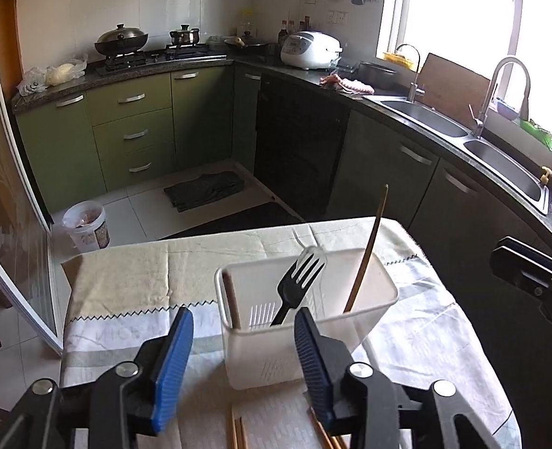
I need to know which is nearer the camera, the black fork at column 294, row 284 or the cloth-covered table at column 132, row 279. black fork
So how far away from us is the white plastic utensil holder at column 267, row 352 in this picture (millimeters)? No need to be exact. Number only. 213
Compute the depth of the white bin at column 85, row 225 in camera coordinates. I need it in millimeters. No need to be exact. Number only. 1178
